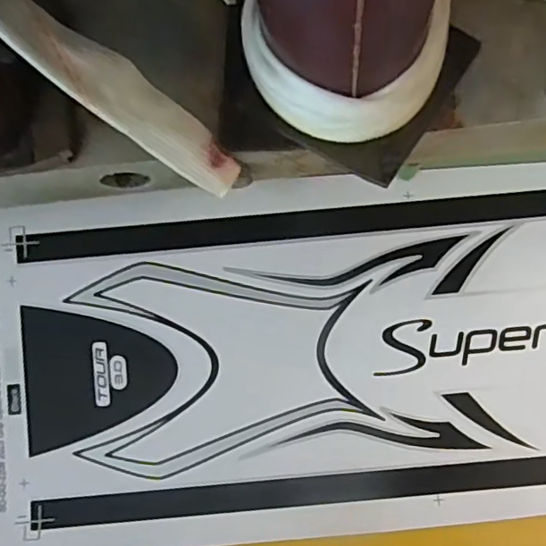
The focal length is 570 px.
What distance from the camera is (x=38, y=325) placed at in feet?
0.68

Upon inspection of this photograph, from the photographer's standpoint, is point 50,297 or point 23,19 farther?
point 50,297

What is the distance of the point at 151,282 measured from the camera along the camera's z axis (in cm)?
20.7

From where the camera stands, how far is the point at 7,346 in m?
0.21

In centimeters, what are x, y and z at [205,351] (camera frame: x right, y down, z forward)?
(-2.3, 2.8, 20.0)

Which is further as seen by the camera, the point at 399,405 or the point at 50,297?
the point at 50,297

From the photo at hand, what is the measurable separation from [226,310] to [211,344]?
13 millimetres

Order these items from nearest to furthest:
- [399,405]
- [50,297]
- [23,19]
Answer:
[23,19] < [399,405] < [50,297]

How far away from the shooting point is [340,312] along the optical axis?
19.7cm

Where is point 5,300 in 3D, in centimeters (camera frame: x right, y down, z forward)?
(-9.0, 1.1, 21.0)

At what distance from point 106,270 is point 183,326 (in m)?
0.03

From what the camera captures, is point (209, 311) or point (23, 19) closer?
point (23, 19)

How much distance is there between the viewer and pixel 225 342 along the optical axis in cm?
19.9

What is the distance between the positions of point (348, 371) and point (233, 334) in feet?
0.14

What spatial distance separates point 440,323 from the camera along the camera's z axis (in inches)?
7.58

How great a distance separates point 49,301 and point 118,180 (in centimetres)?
5.2

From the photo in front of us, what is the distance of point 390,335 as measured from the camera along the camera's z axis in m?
0.19

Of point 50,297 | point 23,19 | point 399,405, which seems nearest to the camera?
point 23,19

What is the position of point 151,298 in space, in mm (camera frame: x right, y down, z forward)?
(-41, 10, 206)

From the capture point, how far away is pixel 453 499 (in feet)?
0.58

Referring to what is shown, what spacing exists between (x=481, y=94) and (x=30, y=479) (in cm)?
18.8

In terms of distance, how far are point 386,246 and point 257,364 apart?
0.202ft

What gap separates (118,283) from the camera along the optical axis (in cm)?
20.8
